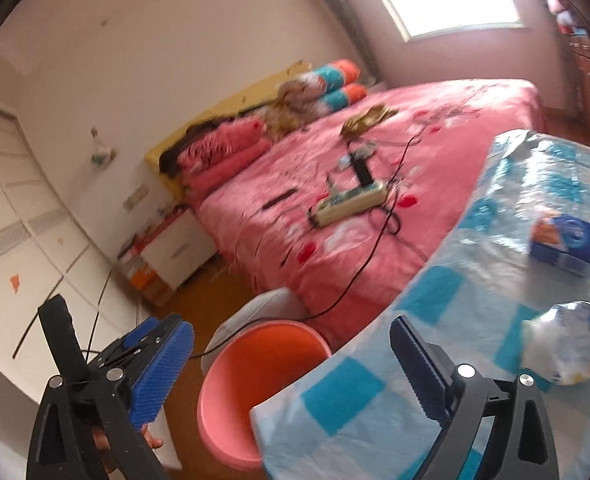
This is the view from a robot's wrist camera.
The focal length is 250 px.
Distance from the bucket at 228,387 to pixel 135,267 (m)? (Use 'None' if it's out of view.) Around 1.65m.
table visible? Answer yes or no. Yes.
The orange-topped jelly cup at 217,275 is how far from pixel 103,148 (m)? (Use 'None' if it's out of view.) None
